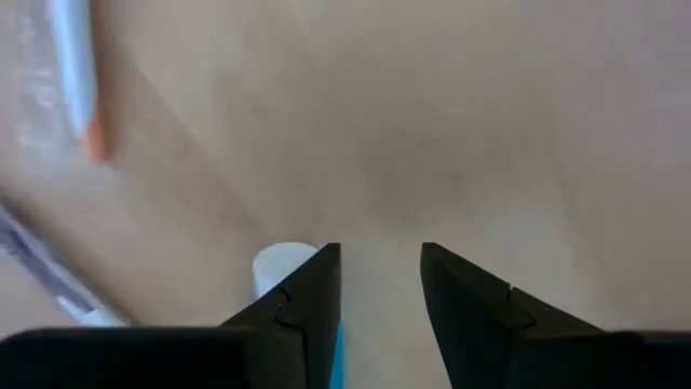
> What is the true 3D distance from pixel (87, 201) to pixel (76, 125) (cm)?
Looks like 3.1 centimeters.
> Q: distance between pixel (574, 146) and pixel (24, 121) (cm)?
Somewhere around 18.8 centimeters.
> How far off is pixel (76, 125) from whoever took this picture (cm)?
Pixel (76, 125) sits about 12.1 centimeters away.
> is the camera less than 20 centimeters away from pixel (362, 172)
Yes
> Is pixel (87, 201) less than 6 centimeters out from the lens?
No
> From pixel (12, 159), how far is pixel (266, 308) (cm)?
That's roughly 13.2 centimeters.
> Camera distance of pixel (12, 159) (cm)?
Close to 12.9 centimeters.
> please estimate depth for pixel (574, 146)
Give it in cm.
Close to 11.3 centimeters.
